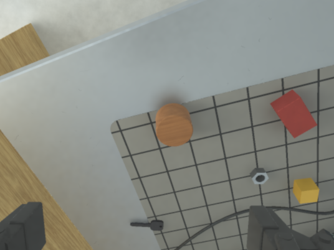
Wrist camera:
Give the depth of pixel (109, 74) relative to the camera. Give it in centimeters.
about 30.7 centimeters

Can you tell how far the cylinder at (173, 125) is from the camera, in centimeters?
about 30.8 centimeters

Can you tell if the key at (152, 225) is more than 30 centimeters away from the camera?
yes

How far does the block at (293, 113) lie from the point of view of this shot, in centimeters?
about 31.7 centimeters

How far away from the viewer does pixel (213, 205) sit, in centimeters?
about 41.3 centimeters

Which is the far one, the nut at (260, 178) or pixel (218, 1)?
the nut at (260, 178)

